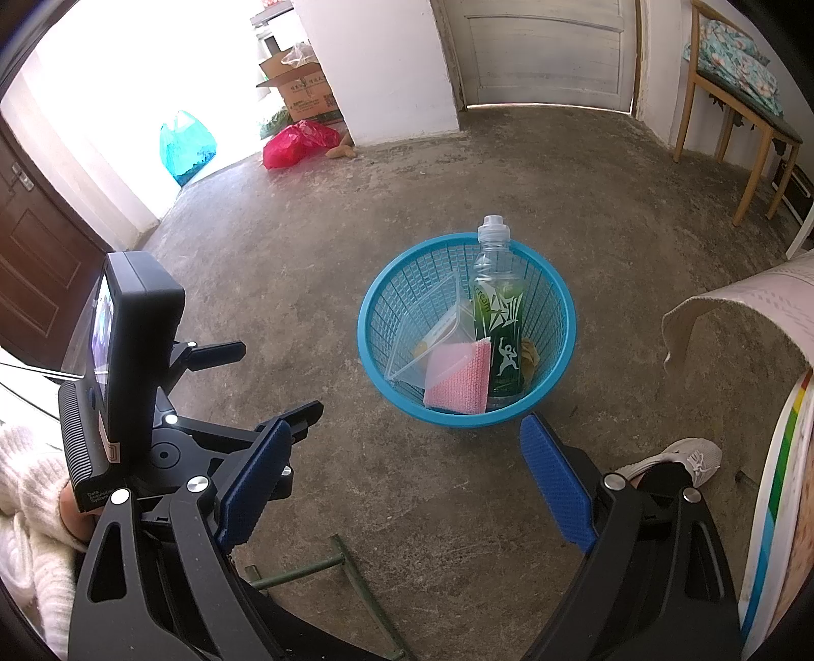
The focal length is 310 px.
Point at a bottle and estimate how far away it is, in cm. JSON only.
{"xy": [498, 288], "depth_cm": 34.2}
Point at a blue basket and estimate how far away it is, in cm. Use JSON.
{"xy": [549, 318], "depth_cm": 36.5}
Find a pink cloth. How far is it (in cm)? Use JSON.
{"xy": [464, 391], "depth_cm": 32.9}
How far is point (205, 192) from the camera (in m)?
1.266
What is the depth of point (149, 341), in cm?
8.7
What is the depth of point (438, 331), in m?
0.444
